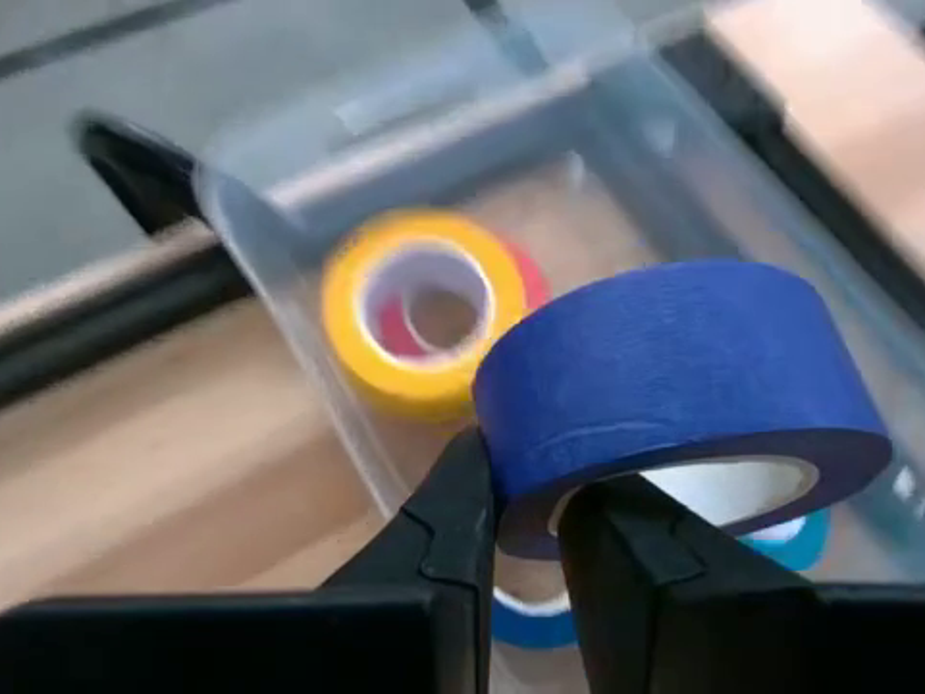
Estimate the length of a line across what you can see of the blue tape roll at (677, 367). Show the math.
Real size: about 5.3 cm
Edges: (486, 437), (856, 371)
Size in pixels = sqrt((856 - 486)^2 + (437 - 371)^2) = 376 px
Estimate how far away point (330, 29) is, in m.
1.504
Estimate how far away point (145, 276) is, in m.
0.240
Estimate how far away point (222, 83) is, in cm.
141.8
